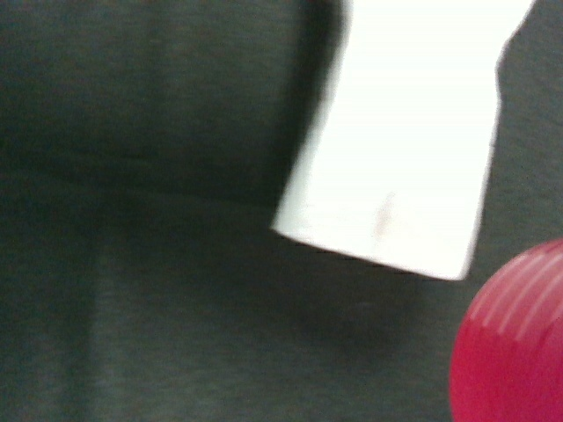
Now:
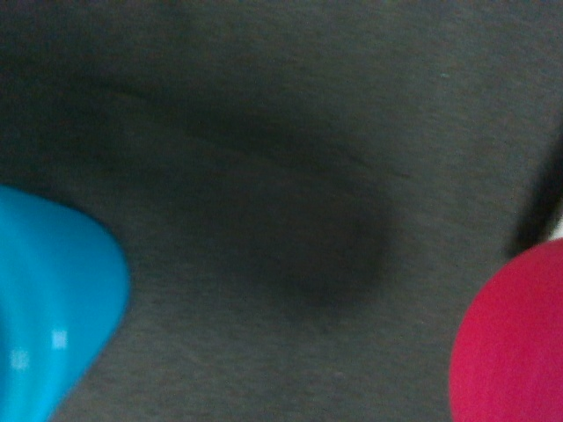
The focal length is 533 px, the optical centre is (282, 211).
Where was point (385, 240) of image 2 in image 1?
[126, 227]
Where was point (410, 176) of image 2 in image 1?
[139, 153]
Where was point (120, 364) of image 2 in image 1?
out of view
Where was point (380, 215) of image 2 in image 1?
[115, 201]
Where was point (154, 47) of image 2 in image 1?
out of view
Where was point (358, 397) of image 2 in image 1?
[127, 401]
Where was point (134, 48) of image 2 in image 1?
out of view
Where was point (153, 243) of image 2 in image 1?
out of view
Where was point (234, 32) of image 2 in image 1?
out of view
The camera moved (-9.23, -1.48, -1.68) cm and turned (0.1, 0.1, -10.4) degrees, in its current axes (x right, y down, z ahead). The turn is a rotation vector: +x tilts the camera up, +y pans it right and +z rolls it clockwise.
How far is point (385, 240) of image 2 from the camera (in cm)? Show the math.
Match in image 1: (126, 227)
Lens distortion: small
Without the rotation = (126, 227) rotated by (-0.1, -0.1, 10.4) degrees = (125, 199)
Parallax in x = 125 - 385 = -260 px
Pixels from centre = 125 - 282 = -157 px
Depth = (focal length * move right - pixels from centre * move ahead) / parallax = (533 * (-9.23) - (-157) * (-1.68)) / (-260) = (-4919.59 - 263.76) / (-260) = -5183.35 / (-260) = 19.9 cm
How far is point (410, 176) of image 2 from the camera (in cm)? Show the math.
Match in image 1: (139, 153)
Lens distortion: small
Without the rotation = (139, 153) rotated by (-0.1, -0.1, 10.4) degrees = (151, 129)
Parallax in x = 151 - 410 = -259 px
Pixels from centre = 151 - 282 = -131 px
Depth = (focal length * move right - pixels from centre * move ahead) / parallax = (533 * (-9.23) - (-131) * (-1.68)) / (-259) = (-4919.59 - 220.08) / (-259) = -5139.67 / (-259) = 19.8 cm
